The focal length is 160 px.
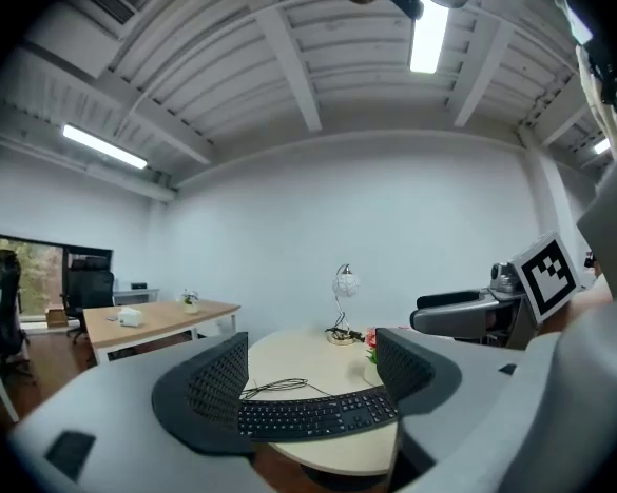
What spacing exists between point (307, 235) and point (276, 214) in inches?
18.36

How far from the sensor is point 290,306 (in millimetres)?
1697

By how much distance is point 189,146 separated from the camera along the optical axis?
5.757ft

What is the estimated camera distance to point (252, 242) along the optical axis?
6.290ft

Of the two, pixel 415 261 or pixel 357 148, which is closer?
pixel 415 261

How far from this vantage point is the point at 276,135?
1.859 meters

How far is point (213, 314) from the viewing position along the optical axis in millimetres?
1161

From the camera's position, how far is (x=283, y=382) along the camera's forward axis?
42.1 centimetres

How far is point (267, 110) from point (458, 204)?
2.496m

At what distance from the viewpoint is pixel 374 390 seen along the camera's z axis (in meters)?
0.347

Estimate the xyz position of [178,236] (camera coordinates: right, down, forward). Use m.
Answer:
(-2.326, -0.196, 2.437)

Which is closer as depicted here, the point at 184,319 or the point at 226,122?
the point at 184,319

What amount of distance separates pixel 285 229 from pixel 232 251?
0.810 meters

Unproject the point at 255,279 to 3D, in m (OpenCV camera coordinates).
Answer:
(-0.640, 0.399, 1.858)

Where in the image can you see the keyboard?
(312, 415)

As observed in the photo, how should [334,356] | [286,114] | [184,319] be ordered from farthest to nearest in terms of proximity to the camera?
1. [286,114]
2. [184,319]
3. [334,356]

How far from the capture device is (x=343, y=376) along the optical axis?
0.453 m

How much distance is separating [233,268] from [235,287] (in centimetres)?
24.9
